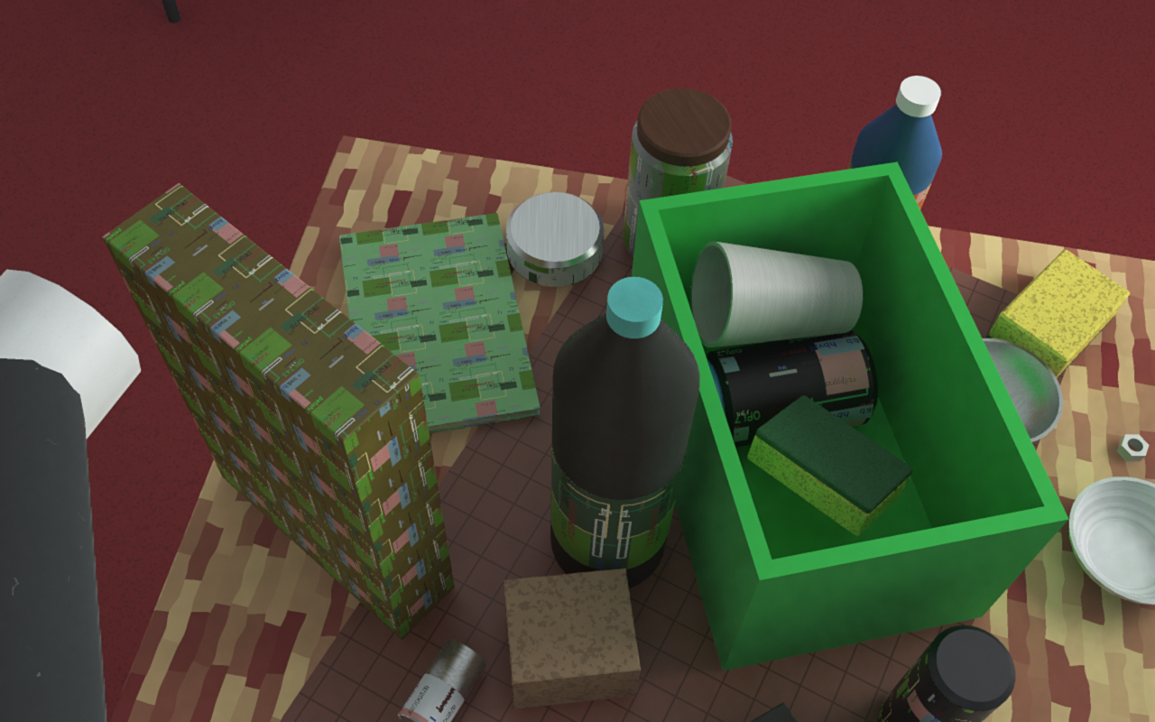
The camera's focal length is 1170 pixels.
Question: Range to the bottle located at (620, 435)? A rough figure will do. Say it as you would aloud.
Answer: Sixty-seven centimetres

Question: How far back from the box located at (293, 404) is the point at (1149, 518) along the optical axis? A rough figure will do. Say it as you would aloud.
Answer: Twenty-nine centimetres

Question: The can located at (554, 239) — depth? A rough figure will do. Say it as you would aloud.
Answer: One hundred centimetres

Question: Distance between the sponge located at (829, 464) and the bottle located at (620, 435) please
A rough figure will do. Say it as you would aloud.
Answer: Twenty-one centimetres

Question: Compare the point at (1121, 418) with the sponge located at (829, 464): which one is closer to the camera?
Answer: The sponge located at (829, 464)

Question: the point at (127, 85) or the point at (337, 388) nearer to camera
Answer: The point at (337, 388)

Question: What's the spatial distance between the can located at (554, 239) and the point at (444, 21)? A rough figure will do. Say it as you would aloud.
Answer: One hundred seventy-two centimetres

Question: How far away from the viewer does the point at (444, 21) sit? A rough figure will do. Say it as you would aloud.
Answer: Two hundred fifty-eight centimetres

